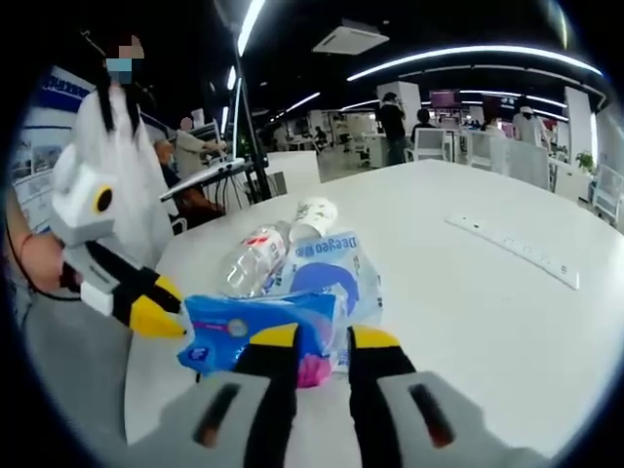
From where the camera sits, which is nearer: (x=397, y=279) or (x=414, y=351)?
(x=414, y=351)

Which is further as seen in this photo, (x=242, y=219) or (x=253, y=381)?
(x=242, y=219)

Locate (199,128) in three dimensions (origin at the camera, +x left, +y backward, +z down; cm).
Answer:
(262.8, -341.0, -236.8)

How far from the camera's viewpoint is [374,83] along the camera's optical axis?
4.447 m

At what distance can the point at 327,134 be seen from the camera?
5276mm

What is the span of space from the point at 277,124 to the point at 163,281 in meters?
5.992

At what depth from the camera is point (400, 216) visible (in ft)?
1.250

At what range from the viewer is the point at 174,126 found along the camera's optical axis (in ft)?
11.712

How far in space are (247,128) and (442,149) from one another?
256.4 cm

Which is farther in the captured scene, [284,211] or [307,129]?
[307,129]

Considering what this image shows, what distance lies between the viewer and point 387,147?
3.476 m

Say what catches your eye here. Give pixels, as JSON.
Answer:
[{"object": "clear bottle", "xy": [252, 261]}, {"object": "long pale strip", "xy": [512, 249]}]

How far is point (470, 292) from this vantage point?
18.5 cm

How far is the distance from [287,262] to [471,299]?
242 millimetres

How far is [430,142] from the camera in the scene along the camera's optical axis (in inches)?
85.07

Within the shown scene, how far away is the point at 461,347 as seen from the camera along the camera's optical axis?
13.5 cm

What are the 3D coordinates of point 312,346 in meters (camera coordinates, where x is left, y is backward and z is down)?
(0.005, -0.119, 0.071)

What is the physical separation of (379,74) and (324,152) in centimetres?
279.2
